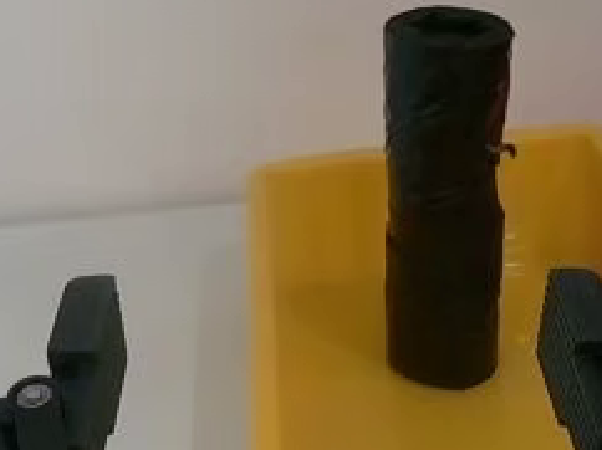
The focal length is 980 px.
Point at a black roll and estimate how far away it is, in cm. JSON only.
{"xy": [446, 55], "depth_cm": 34.7}
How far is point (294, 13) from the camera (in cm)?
52.2
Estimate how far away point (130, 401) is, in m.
0.439
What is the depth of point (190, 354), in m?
0.466
